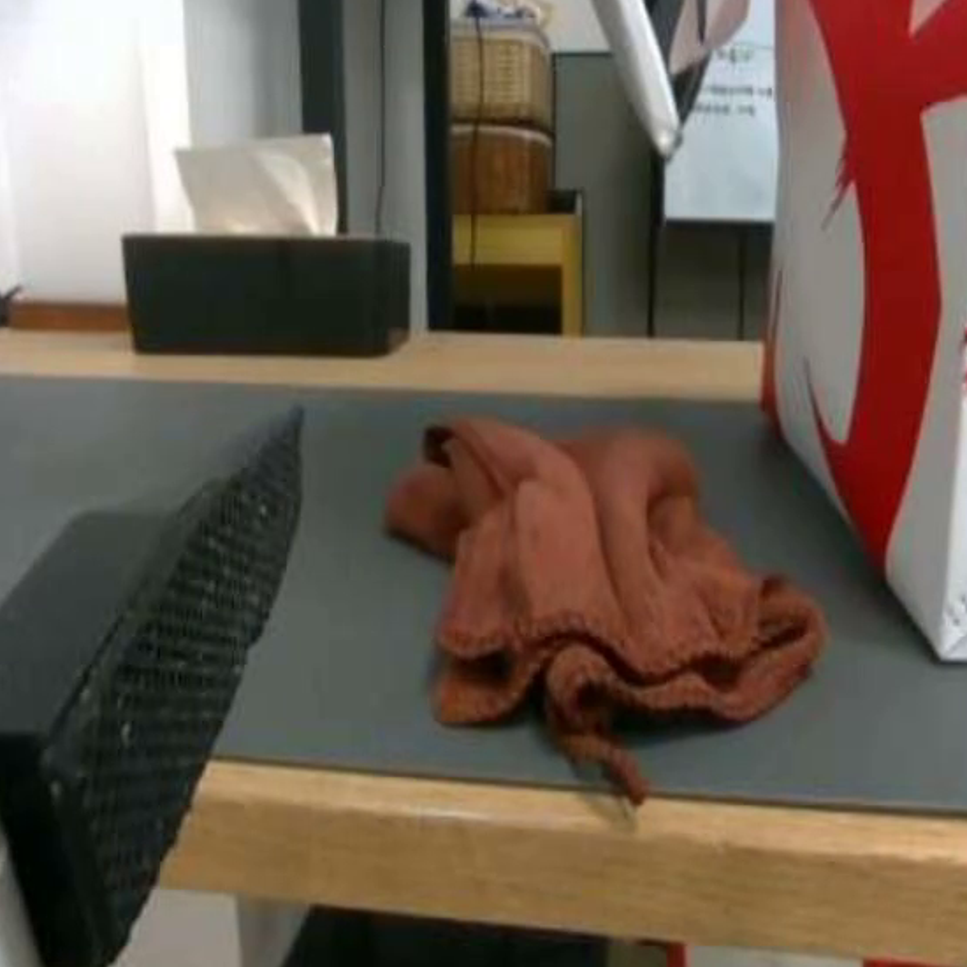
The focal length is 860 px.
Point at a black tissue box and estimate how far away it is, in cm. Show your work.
Location: (210, 294)
Endpoints: (128, 292), (409, 297)
Apparent size = sqrt((409 - 128)^2 + (297 - 292)^2) = 281 px
Real size ≈ 25.0 cm
Distance = focal length * real size / apparent size = 860 * 25.0 / 281 = 76.5 cm
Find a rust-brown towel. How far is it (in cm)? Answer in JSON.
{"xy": [596, 593], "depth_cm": 26.0}
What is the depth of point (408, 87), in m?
1.262
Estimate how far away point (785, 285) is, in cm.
44.3
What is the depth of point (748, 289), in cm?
267.2
